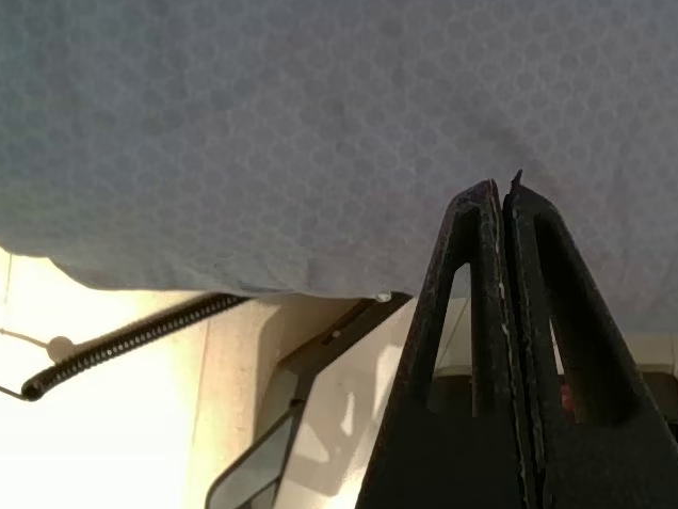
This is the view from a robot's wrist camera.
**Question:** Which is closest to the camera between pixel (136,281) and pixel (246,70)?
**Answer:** Pixel (246,70)

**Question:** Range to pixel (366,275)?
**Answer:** Around 0.256 m

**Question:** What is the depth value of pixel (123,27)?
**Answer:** Around 0.194 m

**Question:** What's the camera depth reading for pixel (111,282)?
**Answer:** Around 0.279 m

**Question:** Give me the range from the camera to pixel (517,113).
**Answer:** Around 0.217 m

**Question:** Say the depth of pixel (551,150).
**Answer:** Around 0.225 m

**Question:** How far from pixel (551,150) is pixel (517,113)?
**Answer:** Around 0.019 m

